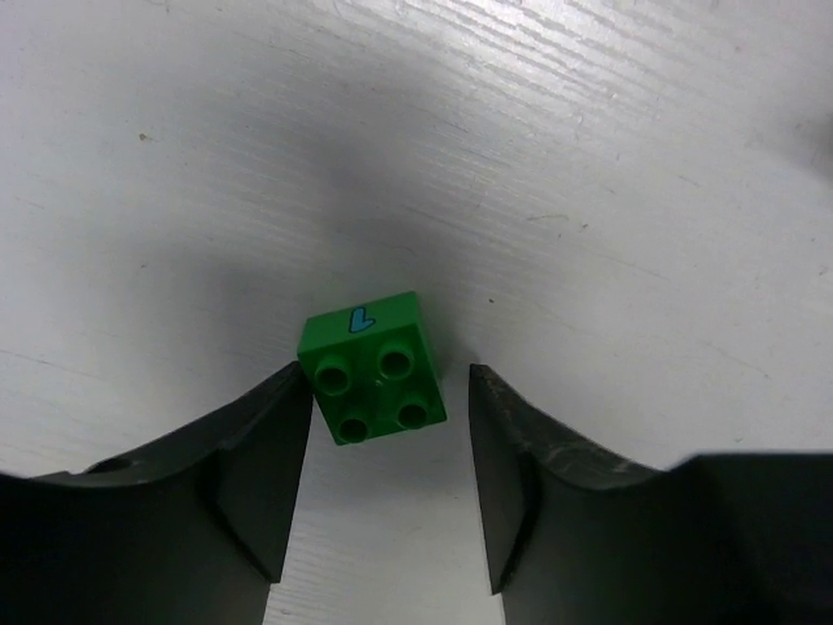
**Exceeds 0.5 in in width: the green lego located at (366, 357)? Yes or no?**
yes

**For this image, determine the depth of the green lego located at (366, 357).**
Roughly 12.8 cm.

